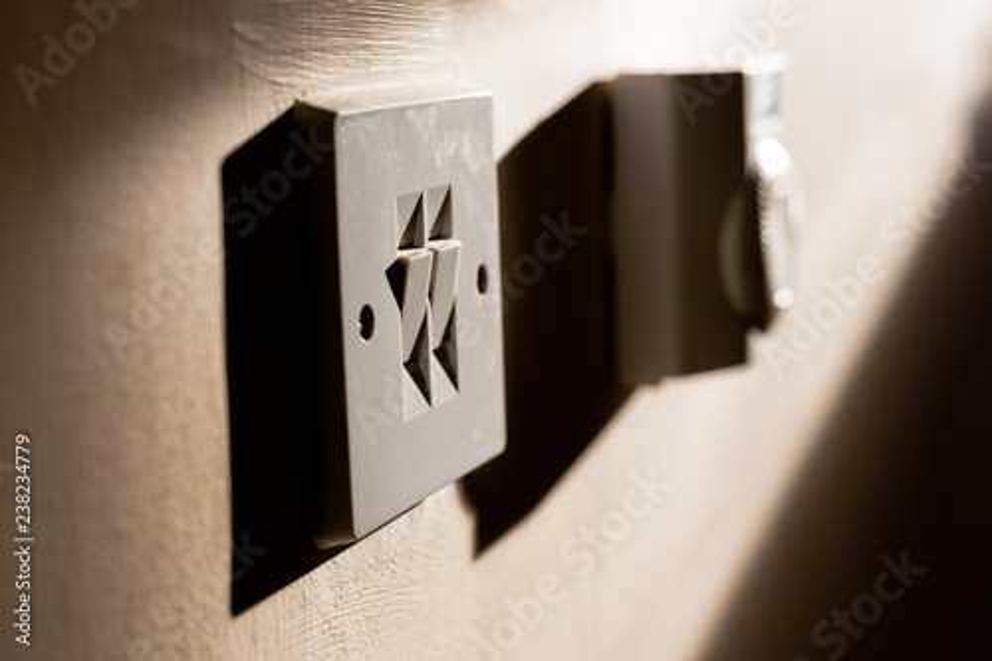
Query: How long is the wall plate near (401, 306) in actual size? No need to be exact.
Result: 0.09 metres
